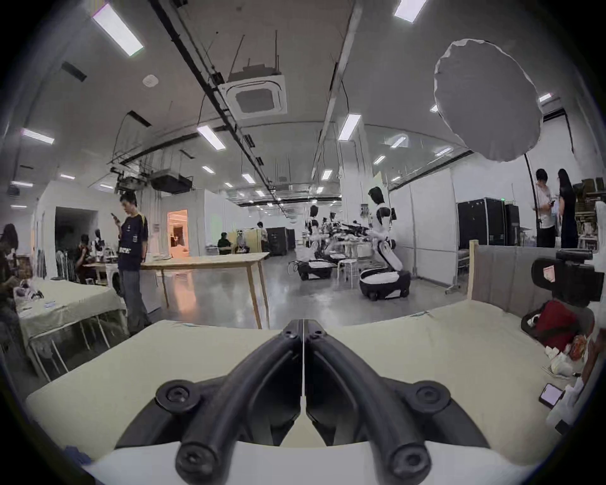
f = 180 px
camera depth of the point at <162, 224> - 6.04 m.
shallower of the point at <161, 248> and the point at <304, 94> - The point at <304, 94>.
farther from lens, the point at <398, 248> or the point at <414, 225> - The point at <398, 248>.
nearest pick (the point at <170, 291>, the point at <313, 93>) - The point at <170, 291>.
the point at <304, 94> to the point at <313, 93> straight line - 0.29 m.
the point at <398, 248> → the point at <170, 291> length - 4.90 m.
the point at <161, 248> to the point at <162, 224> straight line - 1.00 m.
